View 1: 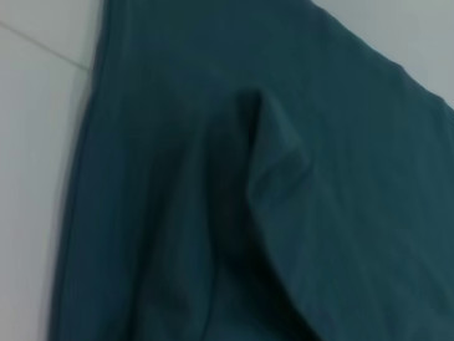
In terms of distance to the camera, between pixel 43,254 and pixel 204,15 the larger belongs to pixel 204,15.
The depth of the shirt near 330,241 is 42.2 cm.
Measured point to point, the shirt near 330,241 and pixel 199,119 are 9.9 cm apart.
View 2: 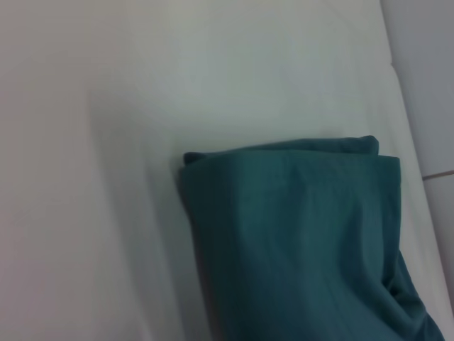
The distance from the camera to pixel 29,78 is 17.3 cm.
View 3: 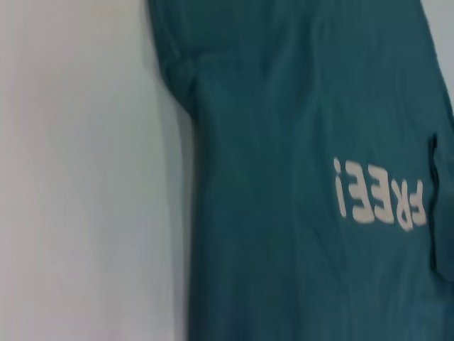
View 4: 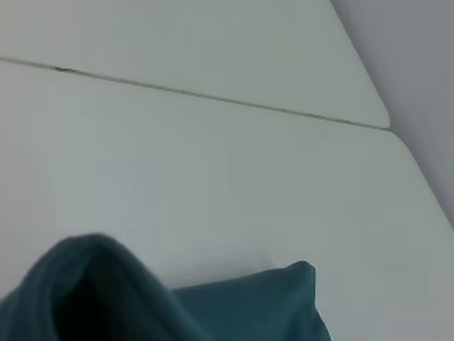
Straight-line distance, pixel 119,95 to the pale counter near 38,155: 10.2 cm.
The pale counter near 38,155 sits 45.7 cm from the camera.
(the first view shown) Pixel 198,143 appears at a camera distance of 37.4 cm.
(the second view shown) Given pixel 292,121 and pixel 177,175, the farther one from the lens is pixel 292,121.
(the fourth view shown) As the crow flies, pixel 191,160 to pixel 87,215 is 12.3 cm.
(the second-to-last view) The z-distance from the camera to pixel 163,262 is 23.0 cm.
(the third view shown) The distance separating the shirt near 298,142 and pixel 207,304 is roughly 15.6 cm.
